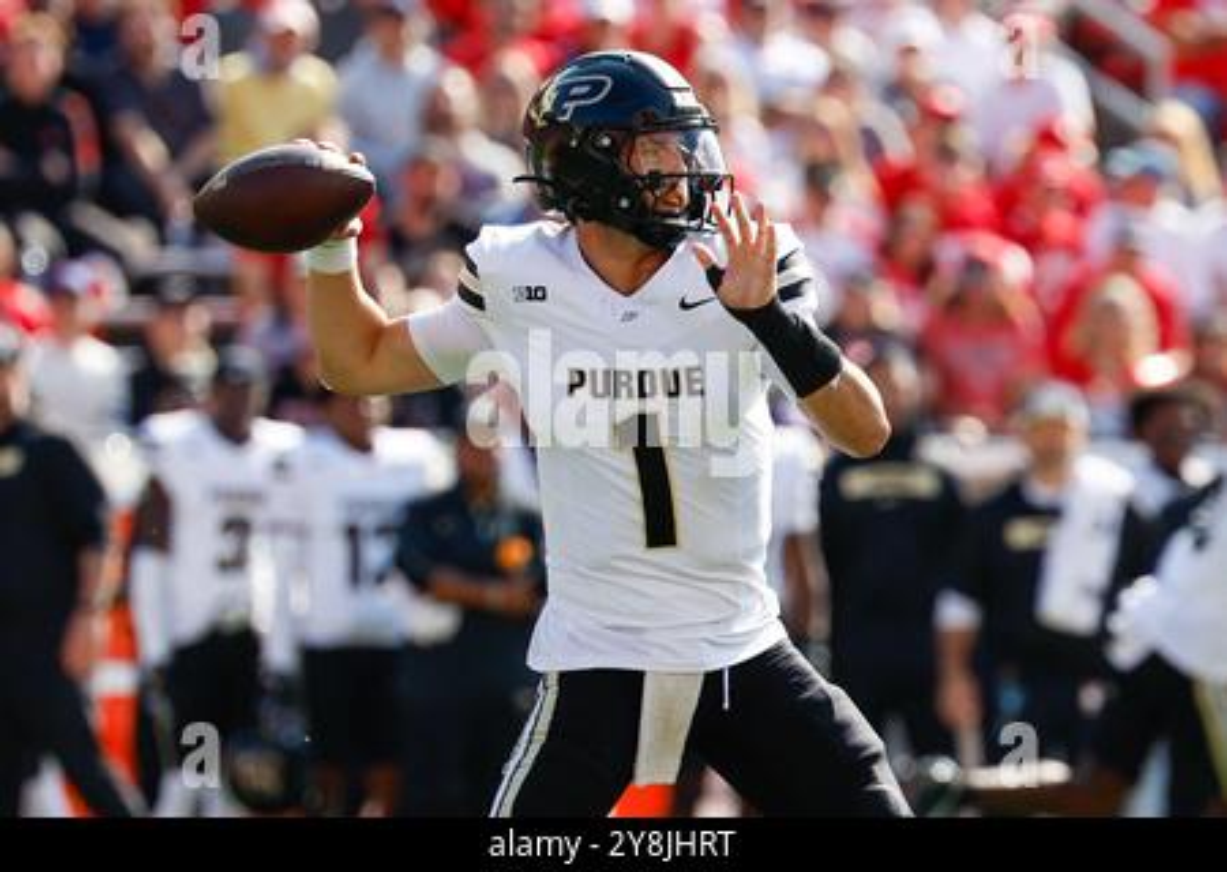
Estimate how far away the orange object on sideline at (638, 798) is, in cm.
1910.9
